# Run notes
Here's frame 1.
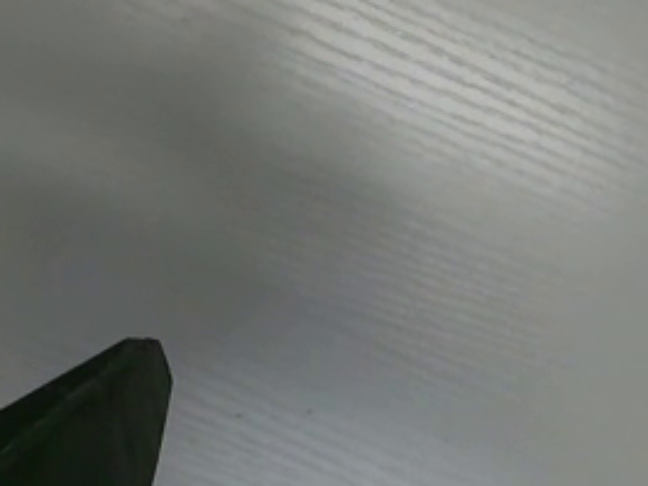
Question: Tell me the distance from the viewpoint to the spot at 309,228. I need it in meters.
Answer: approximately 0.268 m

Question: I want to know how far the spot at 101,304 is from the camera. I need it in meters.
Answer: approximately 0.268 m

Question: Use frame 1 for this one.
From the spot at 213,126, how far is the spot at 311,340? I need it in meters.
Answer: approximately 0.066 m

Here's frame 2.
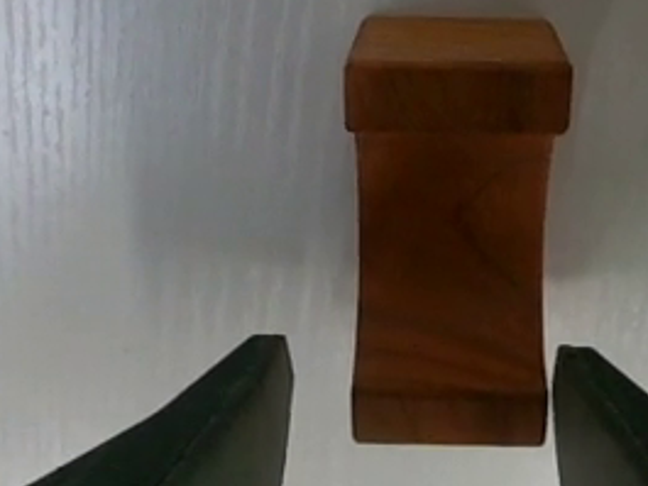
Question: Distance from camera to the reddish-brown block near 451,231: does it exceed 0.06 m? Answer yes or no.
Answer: yes

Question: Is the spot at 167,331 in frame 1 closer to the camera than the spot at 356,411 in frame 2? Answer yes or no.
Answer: no

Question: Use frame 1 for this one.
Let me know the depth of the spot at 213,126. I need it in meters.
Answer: approximately 0.260 m

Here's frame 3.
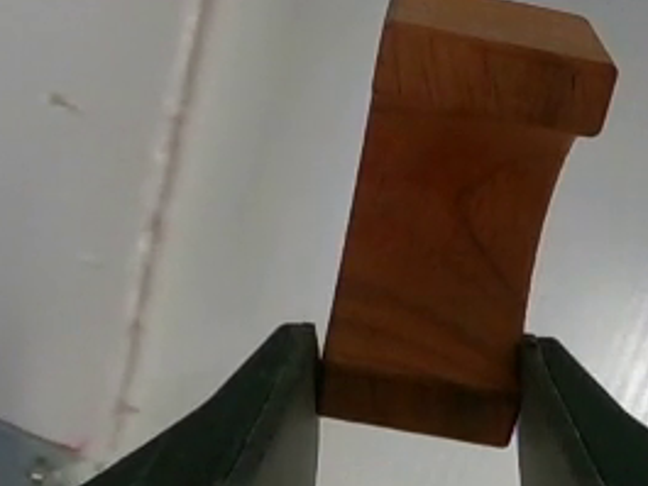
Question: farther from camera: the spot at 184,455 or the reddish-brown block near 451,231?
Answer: the reddish-brown block near 451,231

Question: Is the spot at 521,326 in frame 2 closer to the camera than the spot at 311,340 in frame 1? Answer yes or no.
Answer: yes

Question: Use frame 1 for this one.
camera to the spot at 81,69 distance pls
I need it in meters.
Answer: approximately 0.254 m

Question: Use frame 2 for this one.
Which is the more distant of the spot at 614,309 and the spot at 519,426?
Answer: the spot at 614,309

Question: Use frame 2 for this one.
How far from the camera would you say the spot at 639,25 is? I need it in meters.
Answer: approximately 0.144 m

